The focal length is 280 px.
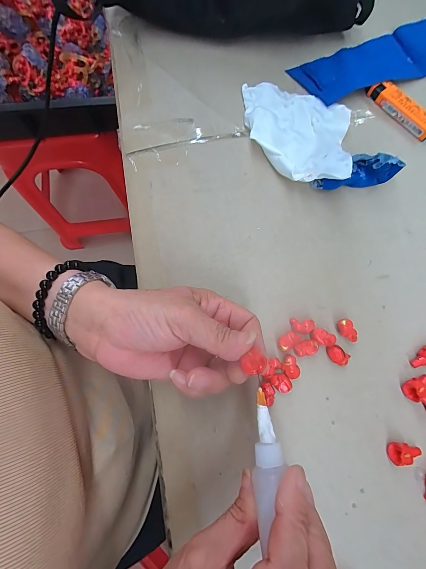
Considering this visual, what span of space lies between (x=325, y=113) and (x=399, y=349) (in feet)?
0.827

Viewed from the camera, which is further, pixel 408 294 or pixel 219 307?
pixel 408 294

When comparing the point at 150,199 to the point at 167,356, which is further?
the point at 150,199

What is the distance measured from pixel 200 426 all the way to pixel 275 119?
1.009ft

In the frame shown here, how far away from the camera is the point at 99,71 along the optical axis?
52.9cm

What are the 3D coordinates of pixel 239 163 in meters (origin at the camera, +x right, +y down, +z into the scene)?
(0.027, -0.125, 0.289)

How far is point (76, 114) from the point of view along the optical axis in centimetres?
51.8

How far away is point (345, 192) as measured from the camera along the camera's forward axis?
0.931ft

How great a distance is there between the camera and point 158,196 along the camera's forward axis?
0.288 metres

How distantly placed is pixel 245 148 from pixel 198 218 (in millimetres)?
91

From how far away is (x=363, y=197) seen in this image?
285 millimetres

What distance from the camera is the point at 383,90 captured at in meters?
0.301

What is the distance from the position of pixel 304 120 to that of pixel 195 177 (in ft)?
0.440

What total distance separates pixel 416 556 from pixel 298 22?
0.514 m

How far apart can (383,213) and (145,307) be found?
253mm

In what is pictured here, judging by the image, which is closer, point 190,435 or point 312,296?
point 190,435

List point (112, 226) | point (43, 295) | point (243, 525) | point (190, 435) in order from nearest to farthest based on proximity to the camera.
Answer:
point (243, 525)
point (43, 295)
point (190, 435)
point (112, 226)

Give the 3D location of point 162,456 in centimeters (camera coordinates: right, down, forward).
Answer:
(-4.4, 15.2, 24.8)

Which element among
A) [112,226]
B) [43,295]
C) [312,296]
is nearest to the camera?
[43,295]

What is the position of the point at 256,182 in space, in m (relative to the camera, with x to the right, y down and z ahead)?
(0.044, -0.104, 0.286)

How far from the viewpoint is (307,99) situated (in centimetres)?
30.4

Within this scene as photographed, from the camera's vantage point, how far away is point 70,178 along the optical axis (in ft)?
3.399

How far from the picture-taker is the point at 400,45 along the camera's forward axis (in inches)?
12.86
